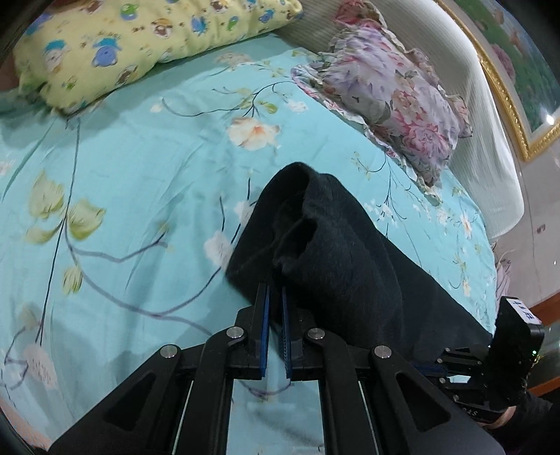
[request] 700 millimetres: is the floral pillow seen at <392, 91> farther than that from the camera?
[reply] no
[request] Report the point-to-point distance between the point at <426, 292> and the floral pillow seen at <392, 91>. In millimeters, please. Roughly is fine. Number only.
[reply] 361
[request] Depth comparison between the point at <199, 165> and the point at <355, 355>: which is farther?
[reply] point at <199, 165>
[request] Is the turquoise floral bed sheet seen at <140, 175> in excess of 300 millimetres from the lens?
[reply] no
